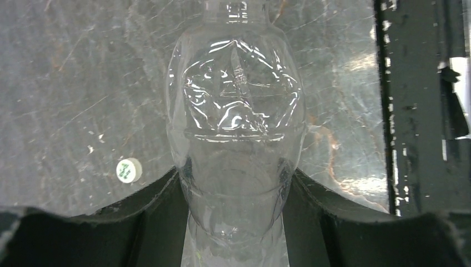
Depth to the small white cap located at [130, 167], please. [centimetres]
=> 29
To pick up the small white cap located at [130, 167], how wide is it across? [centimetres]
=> 3
